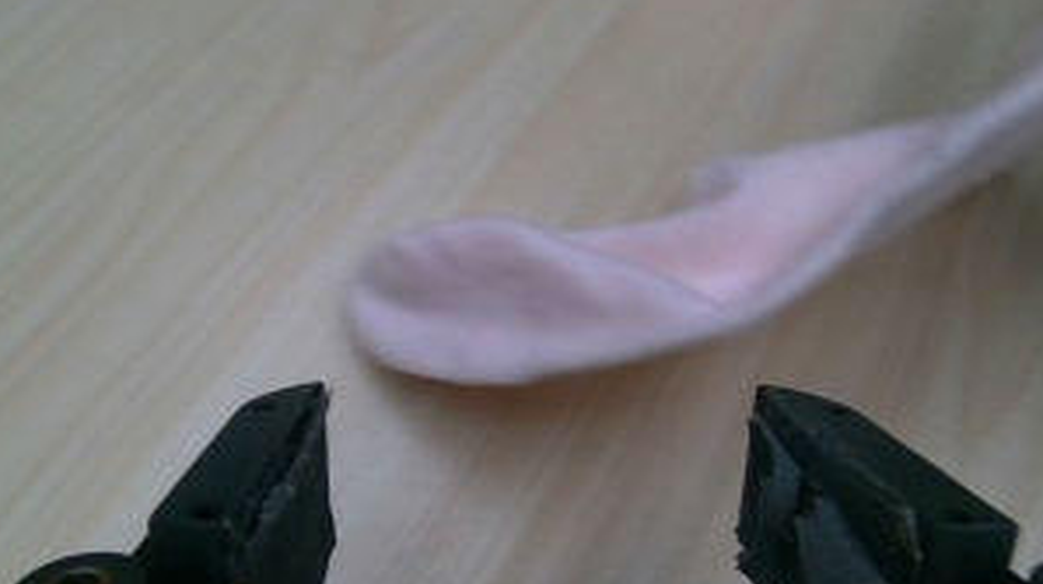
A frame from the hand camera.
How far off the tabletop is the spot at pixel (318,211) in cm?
Its height is 0.0 cm.

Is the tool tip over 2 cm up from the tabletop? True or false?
True

